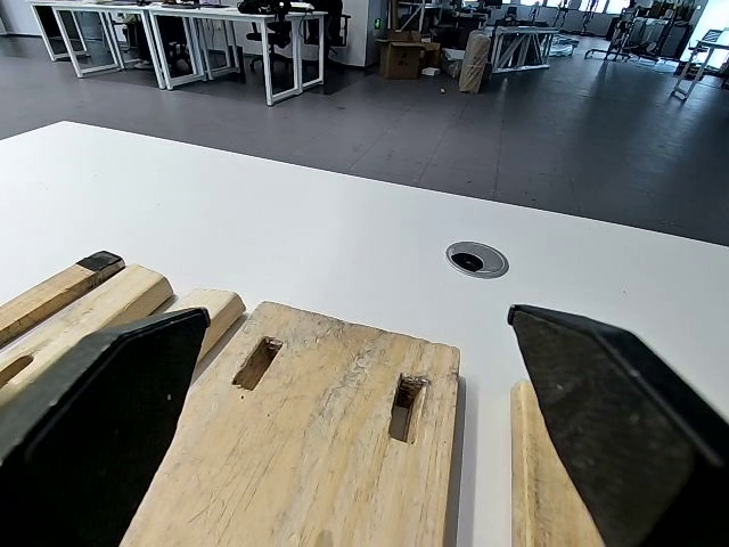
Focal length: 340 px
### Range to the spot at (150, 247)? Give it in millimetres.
The depth of the spot at (150, 247) is 322 mm.

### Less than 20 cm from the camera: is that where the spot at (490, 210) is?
no

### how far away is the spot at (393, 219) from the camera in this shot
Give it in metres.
Relative to the camera, the spot at (393, 219) sits at a depth of 0.381 m.

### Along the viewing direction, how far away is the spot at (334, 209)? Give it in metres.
Along the camera's viewing axis, the spot at (334, 209) is 0.393 m out.

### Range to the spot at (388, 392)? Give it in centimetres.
The spot at (388, 392) is at a depth of 18.6 cm.

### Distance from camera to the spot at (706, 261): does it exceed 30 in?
no

